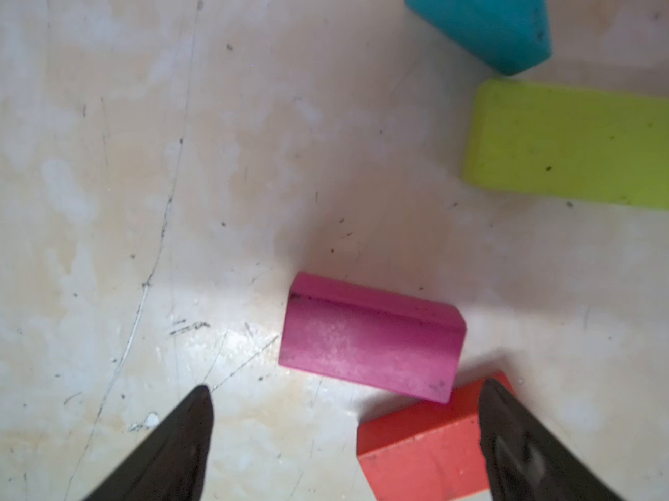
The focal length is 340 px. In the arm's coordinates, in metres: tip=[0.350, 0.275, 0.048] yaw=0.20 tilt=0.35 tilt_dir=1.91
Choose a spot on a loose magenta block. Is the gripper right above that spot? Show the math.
Loose magenta block: pixel (370, 337)
Where the gripper would land: (345, 366)
Error right in the image: about 0.008 m
Error up in the image: about 0.011 m
Image right, in the arm's axes = (cos(yaw), sin(yaw)) = (cos(0.20), sin(0.20)) = (0.980, 0.199)
Image up, in the arm's axes = (-sin(yaw), cos(yaw)) = (-0.199, 0.980)
Move = error right * image right + error up * image up = 0.008 * (0.980, 0.199) + 0.011 * (-0.199, 0.980) = (0.006, 0.012) m
Target = tip + move = (0.350, 0.275) + (0.006, 0.012) = (0.356, 0.287) m
Distance to move = sqrt(0.006^2 + 0.012^2) = 0.013 m
Lined up (within 0.02 m)? 0.013 < 0.02, so yes
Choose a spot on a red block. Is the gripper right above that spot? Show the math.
Red block: pixel (421, 459)
Where the gripper would land: (345, 366)
Error right in the image: about 0.027 m
Error up in the image: about -0.033 m
Image right, in the arm's axes = (cos(yaw), sin(yaw)) = (cos(0.20), sin(0.20)) = (0.980, 0.199)
Image up, in the arm's axes = (-sin(yaw), cos(yaw)) = (-0.199, 0.980)
Move = error right * image right + error up * image up = 0.027 * (0.980, 0.199) + (-0.033) * (-0.199, 0.980) = (0.033, -0.027) m
Target = tip + move = (0.350, 0.275) + (0.033, -0.027) = (0.383, 0.248) m
Distance to move = sqrt(0.033^2 + (-0.027)^2) = 0.043 m
Lined up (within 0.02 m)? 0.043 >= 0.02, so no
